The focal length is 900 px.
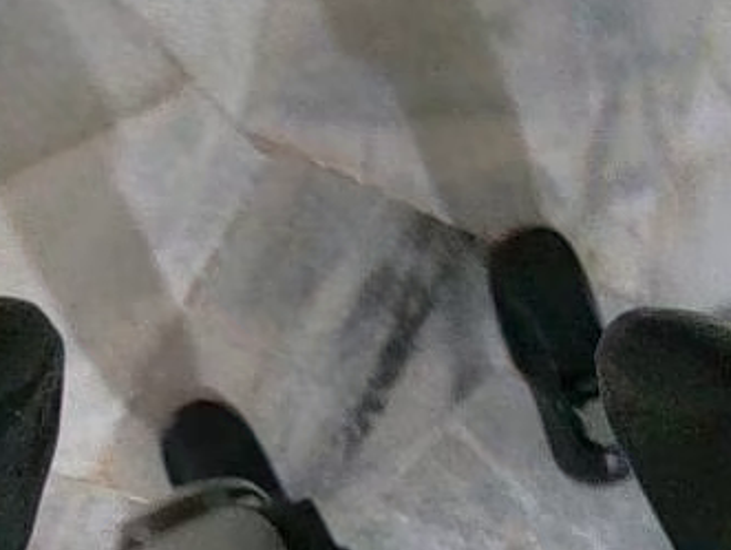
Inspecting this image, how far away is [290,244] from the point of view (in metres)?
0.64

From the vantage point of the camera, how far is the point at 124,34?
0.62m

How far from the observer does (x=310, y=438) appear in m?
0.64

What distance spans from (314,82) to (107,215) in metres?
0.17

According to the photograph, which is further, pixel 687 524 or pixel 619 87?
pixel 619 87

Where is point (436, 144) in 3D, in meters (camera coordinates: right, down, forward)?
(0.050, -0.092, 0.651)

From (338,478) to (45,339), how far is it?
55.9 cm

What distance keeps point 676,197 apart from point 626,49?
114 millimetres

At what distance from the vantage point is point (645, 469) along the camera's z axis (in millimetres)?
98

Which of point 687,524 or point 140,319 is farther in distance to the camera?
point 140,319

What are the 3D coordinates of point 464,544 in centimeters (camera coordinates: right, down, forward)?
(7.2, 19.5, 65.0)

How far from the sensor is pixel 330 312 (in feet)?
2.10

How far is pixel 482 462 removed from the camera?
0.65 metres

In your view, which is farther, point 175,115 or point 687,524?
point 175,115

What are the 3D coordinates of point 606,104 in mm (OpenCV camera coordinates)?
(174, -123, 671)

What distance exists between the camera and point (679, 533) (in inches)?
3.57

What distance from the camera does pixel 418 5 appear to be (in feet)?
2.13

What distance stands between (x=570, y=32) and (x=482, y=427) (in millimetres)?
292

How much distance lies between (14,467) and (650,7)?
26.56 inches

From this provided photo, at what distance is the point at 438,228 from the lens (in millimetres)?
651

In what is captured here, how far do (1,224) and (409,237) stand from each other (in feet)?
0.94
